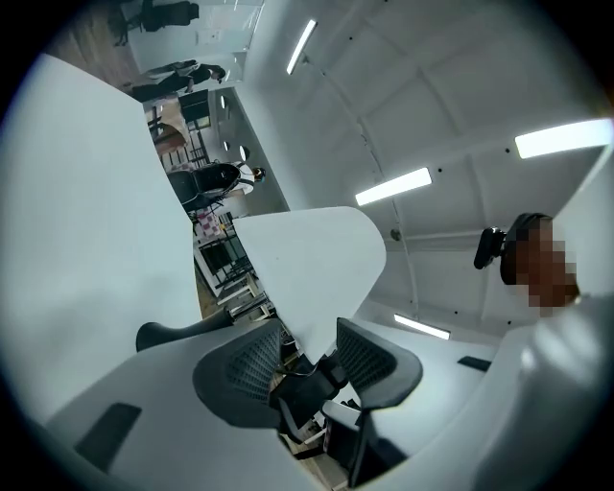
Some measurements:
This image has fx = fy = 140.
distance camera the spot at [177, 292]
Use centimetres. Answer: The spot at [177, 292] is at a depth of 26.5 cm.
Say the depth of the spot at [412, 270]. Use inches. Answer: The spot at [412, 270] sits 95.1 in from the camera.
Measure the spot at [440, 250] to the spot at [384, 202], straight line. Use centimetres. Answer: The direct distance between the spot at [440, 250] and the spot at [384, 202] works out to 136.2 cm.
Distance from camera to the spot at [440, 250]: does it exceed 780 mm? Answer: yes
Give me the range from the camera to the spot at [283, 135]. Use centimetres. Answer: In this image, the depth of the spot at [283, 135] is roughly 309.9 cm.
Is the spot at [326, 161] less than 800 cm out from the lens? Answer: yes
